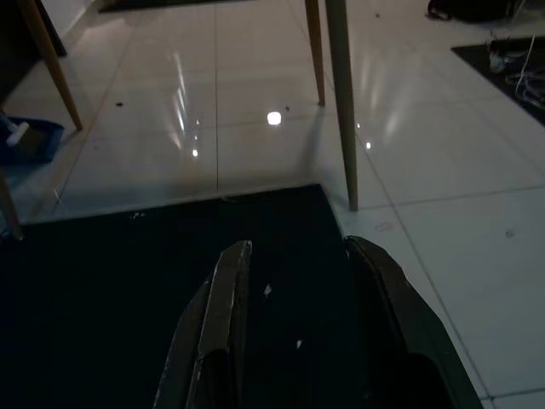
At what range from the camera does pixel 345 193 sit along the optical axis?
45.73 inches

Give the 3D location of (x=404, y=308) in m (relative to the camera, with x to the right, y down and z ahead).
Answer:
(0.028, 0.023, 0.075)

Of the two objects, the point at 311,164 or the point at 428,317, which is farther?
the point at 311,164

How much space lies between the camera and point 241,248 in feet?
0.331

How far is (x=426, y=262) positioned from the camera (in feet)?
3.164

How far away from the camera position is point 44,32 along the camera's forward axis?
1170 millimetres

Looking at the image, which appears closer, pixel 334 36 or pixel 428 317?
pixel 428 317

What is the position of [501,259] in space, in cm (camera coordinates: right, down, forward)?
(62.6, 15.8, 95.7)

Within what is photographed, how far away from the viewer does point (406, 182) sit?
1188 millimetres

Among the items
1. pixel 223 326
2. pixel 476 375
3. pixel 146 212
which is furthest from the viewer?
pixel 146 212

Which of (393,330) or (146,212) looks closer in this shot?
(393,330)

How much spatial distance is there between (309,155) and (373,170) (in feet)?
0.789

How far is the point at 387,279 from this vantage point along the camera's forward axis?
0.267 feet

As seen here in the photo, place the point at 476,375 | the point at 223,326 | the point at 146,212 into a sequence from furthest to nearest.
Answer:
the point at 146,212, the point at 476,375, the point at 223,326

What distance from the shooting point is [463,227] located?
103.9 centimetres

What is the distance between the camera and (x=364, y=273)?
3.50 inches

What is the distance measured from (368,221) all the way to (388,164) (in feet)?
0.968

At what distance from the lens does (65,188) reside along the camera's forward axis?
125.8 cm

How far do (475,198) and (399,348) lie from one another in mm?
1224

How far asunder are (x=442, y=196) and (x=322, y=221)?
0.409m

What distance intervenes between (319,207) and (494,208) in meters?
0.541

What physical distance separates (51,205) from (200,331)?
1.352 metres

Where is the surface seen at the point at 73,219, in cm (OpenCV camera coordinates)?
(-65.2, 5.8, 113.8)
